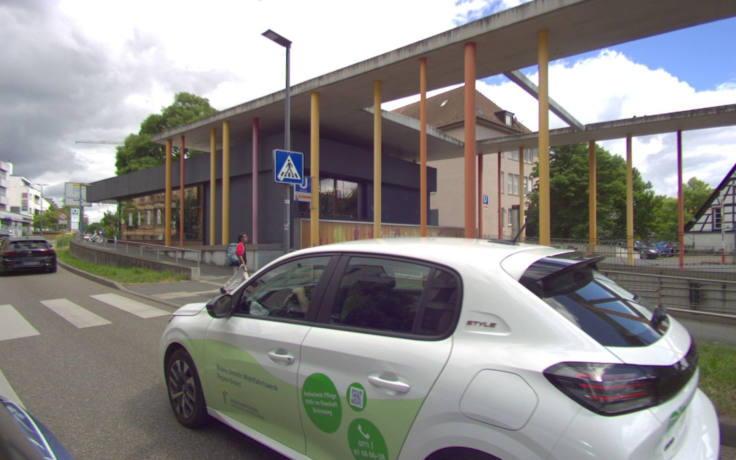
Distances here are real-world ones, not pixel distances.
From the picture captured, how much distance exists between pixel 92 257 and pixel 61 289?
854 centimetres

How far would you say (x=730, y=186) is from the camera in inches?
1835

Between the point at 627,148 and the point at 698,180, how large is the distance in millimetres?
58356

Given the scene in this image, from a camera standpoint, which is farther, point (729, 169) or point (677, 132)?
point (729, 169)

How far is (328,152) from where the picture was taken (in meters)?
17.8

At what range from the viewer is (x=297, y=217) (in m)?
17.0

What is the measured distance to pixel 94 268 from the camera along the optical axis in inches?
676

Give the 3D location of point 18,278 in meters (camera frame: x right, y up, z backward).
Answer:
(-13.04, -1.76, -14.97)

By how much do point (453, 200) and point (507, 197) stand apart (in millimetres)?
6236

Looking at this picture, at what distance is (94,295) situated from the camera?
10518mm

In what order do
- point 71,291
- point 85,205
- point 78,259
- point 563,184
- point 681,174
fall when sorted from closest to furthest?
point 71,291, point 681,174, point 78,259, point 563,184, point 85,205

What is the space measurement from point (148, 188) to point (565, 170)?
28.1 metres

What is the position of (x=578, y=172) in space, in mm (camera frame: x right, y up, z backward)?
(15911, 4195, -30997)

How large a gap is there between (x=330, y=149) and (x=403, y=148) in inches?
230

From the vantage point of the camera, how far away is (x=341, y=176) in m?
18.5

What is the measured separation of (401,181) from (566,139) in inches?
327

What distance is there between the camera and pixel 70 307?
8.71 m

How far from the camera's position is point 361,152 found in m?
19.5

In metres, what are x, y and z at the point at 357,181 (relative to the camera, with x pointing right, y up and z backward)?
(-0.52, 2.33, -20.07)

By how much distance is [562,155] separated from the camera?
103ft

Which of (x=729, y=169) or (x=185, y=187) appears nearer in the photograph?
(x=185, y=187)

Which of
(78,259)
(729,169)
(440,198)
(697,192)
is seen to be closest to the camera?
(78,259)

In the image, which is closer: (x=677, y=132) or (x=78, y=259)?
(x=677, y=132)
